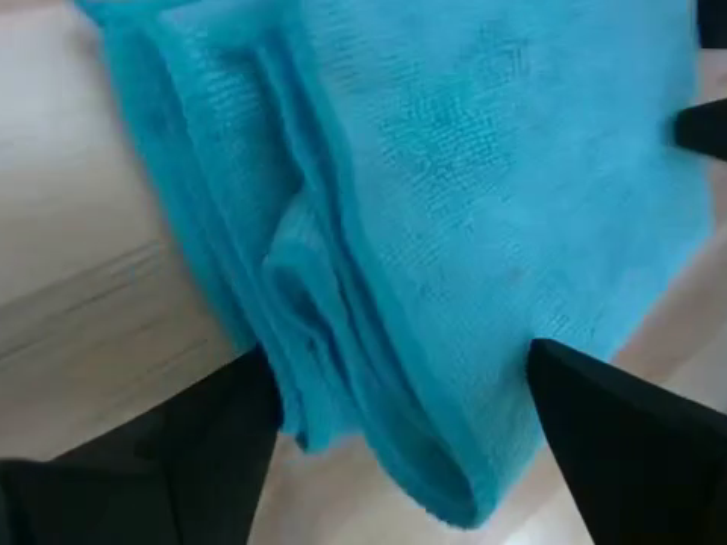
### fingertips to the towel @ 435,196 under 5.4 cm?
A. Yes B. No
A. Yes

